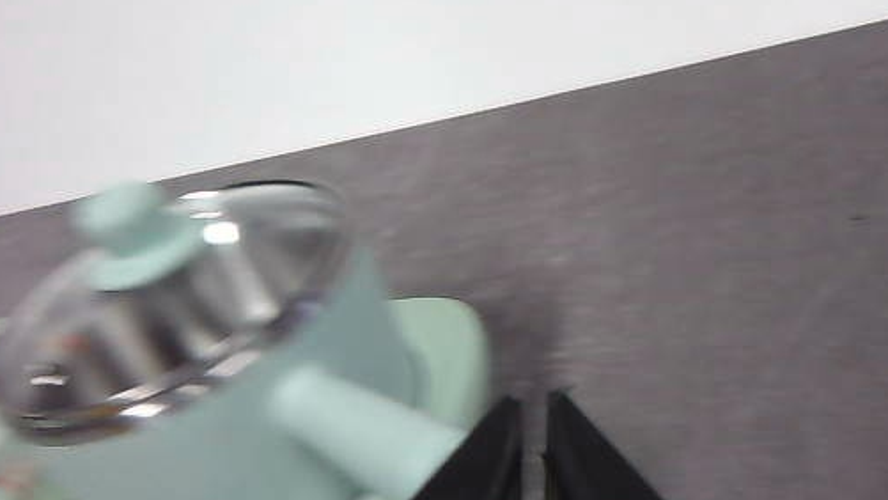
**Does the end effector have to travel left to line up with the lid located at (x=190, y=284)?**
Yes

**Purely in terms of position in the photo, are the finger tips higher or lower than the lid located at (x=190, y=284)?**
Lower

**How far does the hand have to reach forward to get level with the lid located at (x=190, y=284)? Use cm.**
18.0 centimeters

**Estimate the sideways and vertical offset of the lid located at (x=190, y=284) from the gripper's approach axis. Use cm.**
Left 13.3 centimeters / down 6.1 centimeters

